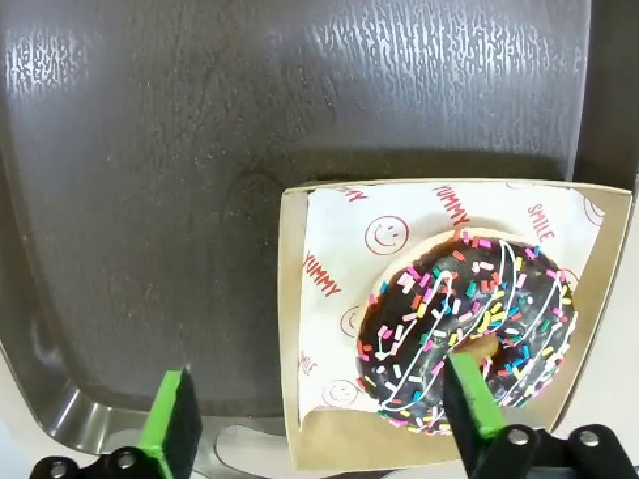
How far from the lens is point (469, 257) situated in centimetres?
16.4

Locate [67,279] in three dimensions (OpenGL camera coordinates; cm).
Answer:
(-12.1, -2.0, -20.5)

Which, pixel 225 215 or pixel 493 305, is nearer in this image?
pixel 493 305

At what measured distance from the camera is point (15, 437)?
0.268 metres

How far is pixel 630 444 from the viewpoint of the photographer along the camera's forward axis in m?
0.291

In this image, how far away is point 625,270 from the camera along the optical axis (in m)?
0.217

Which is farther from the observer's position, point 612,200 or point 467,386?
point 612,200

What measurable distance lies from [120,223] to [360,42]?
0.123 m

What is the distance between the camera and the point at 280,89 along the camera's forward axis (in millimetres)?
169

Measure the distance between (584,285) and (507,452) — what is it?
0.120 m

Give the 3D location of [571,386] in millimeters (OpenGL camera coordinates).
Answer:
(122, -72, -200)

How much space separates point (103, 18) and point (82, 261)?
10.7 cm

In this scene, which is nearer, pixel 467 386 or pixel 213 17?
pixel 467 386

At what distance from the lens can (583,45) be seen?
0.160 m

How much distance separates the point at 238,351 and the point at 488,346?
0.116 meters

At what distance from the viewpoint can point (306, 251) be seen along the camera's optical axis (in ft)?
0.547

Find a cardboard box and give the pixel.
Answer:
(329, 293)

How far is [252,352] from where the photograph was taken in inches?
8.80
